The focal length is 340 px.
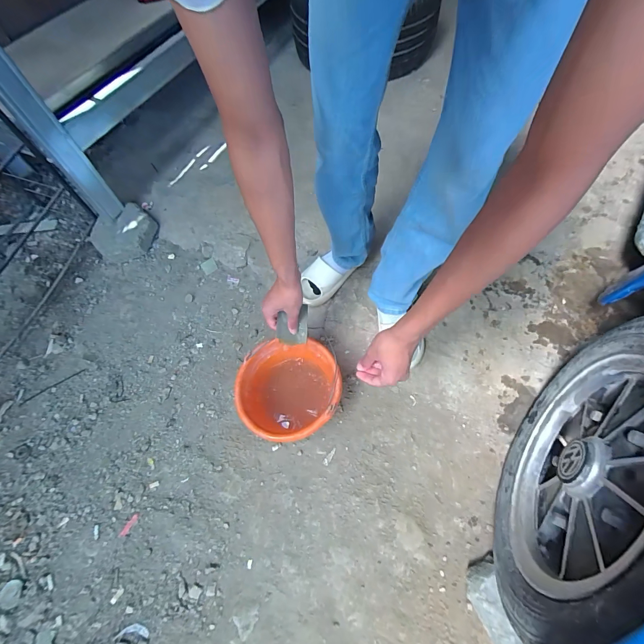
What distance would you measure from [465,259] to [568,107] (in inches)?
6.13

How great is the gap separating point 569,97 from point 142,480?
3.383 feet

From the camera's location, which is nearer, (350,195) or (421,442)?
(350,195)

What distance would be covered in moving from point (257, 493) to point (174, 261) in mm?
765

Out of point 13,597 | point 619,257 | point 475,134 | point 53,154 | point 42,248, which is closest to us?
point 475,134

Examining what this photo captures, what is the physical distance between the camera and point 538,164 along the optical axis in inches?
10.55

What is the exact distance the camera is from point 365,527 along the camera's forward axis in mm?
766

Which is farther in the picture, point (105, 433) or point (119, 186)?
point (119, 186)

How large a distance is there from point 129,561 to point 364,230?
0.948m

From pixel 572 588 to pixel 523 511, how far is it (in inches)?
9.02

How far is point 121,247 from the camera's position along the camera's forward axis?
1.072 metres

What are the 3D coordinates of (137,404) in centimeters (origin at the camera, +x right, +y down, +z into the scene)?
(-51.6, 23.0, 94.0)

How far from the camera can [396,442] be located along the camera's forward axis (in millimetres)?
851

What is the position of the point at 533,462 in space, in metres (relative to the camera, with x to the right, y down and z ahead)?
(0.462, 0.308, 0.733)

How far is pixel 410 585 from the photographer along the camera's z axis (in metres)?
0.722

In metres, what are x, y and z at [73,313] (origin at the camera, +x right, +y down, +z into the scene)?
(-0.786, -0.026, 1.061)

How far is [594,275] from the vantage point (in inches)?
37.94

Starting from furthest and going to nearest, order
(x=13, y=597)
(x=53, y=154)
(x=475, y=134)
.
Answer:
(x=53, y=154) → (x=13, y=597) → (x=475, y=134)

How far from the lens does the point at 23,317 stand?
1034mm

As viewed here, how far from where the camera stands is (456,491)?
80.0 centimetres

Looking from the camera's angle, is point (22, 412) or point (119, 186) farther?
point (119, 186)

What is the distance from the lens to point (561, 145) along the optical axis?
0.236 m

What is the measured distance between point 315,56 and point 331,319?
63.2 centimetres
